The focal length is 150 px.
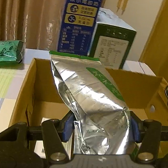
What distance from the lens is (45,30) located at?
1316 mm

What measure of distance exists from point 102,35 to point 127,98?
18.6 centimetres

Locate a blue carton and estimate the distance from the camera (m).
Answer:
(79, 23), 0.367 m

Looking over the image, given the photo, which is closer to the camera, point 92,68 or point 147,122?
point 147,122

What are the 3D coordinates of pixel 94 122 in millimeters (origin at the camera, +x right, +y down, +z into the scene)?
(8, 34, 126)

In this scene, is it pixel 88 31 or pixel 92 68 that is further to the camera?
pixel 88 31

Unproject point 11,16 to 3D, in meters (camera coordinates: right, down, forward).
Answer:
(-0.671, -0.586, 1.117)

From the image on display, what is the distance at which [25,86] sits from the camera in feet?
0.785

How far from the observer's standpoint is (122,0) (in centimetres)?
83.3

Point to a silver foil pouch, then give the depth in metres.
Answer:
[91, 97], 0.130 metres

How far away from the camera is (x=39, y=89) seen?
35.2cm

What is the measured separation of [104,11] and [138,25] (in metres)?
0.289

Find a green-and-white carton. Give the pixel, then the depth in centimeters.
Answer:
[113,43], 41.1 centimeters

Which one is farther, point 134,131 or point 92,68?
point 92,68

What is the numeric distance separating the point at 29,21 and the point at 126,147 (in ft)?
4.494

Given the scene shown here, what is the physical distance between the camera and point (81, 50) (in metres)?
0.420

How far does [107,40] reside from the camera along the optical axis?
402 mm

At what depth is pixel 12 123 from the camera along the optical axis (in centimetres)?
17.7

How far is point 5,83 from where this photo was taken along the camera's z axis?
402mm

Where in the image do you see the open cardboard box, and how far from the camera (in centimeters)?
[140, 81], 35.6 centimeters

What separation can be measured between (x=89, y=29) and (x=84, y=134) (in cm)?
31.9
